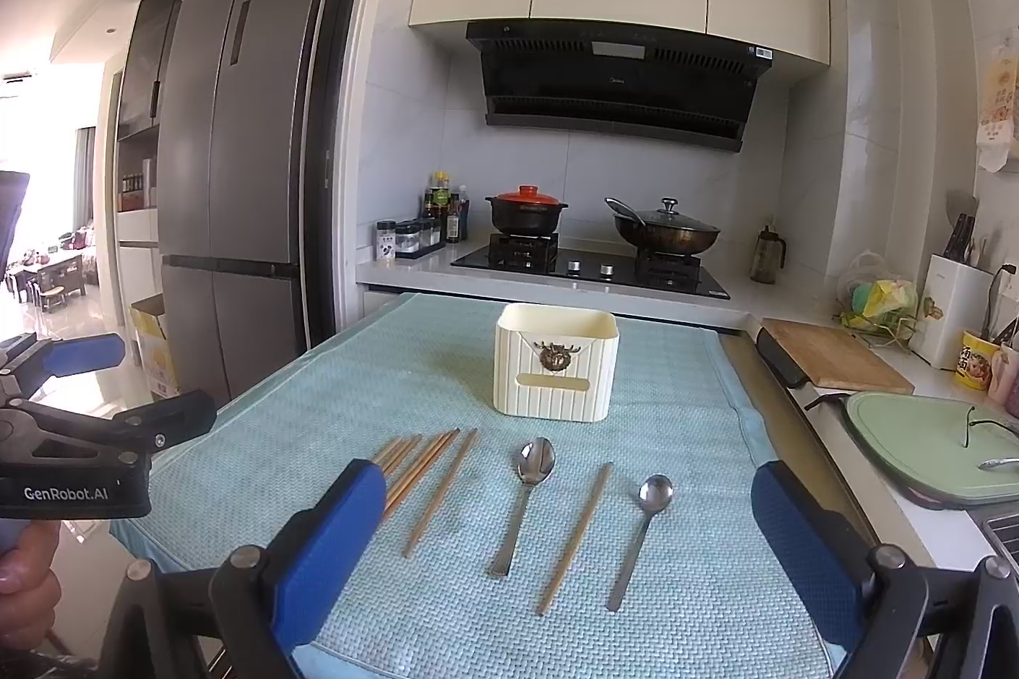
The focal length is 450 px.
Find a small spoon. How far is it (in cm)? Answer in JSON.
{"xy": [655, 493], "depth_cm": 44.0}
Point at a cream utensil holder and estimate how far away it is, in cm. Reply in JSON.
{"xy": [556, 356], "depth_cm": 56.8}
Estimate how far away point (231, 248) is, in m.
1.081
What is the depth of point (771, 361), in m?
0.804
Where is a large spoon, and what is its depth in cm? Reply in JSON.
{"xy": [535, 461], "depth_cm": 48.2}
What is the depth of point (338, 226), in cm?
100.7
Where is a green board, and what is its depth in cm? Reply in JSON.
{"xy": [913, 438], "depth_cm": 44.6}
